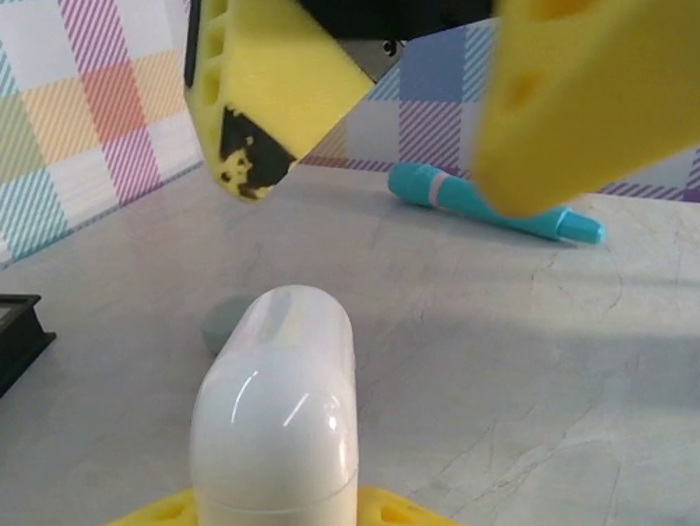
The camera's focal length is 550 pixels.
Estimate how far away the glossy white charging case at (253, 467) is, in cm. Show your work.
Real span ≈ 2.0 cm
Edges: (190, 467), (358, 467)
Span in pixels = 358 − 190 = 168 px
Depth = focal length × real span ÷ span in pixels = 550 × 2.0 ÷ 168 = 6.5 cm
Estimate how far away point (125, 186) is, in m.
0.783
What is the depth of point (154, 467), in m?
0.344
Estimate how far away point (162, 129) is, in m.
0.822
